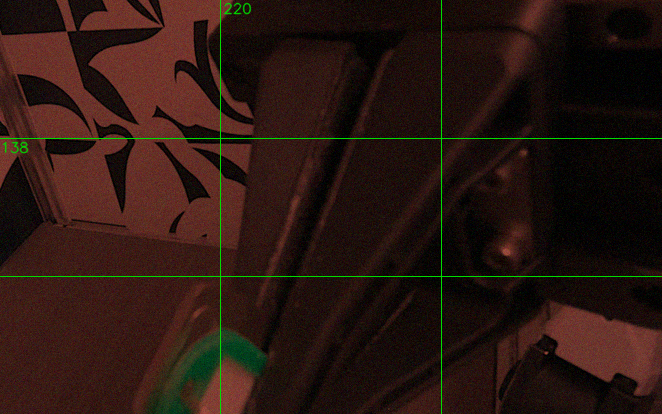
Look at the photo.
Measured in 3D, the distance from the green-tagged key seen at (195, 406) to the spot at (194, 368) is 0.6cm.
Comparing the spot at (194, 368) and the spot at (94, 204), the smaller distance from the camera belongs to the spot at (194, 368).
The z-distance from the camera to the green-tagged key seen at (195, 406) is 7.8cm.
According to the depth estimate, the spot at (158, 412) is 7.3cm from the camera.
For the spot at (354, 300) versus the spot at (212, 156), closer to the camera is the spot at (354, 300).
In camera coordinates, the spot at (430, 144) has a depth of 9.2cm.
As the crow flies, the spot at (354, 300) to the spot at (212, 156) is 73.1cm.
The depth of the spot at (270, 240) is 9.6cm.
